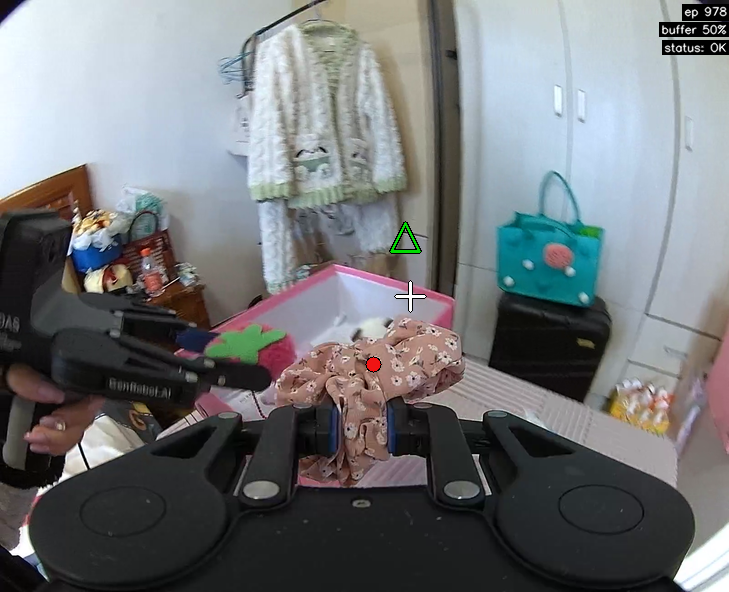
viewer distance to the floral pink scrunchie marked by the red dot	14.4 centimeters
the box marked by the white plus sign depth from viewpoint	44.5 centimeters
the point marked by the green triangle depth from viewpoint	133.4 centimeters
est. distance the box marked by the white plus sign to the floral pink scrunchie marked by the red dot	31.0 centimeters
